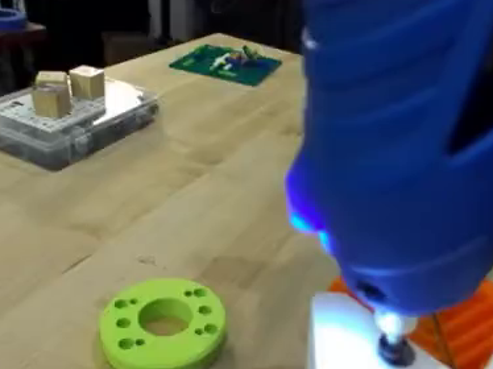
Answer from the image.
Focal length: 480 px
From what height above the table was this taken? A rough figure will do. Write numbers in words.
twenty-nine centimetres

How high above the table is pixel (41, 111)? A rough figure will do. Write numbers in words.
four centimetres

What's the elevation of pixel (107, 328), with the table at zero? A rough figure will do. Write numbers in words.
two centimetres

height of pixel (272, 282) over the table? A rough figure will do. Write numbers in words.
zero centimetres

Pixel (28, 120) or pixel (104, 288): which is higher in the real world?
pixel (28, 120)

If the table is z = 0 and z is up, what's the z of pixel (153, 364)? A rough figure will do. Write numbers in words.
two centimetres

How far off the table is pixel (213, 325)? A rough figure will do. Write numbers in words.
two centimetres

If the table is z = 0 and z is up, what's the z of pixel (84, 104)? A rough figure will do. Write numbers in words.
four centimetres

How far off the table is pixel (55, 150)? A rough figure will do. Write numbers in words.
two centimetres

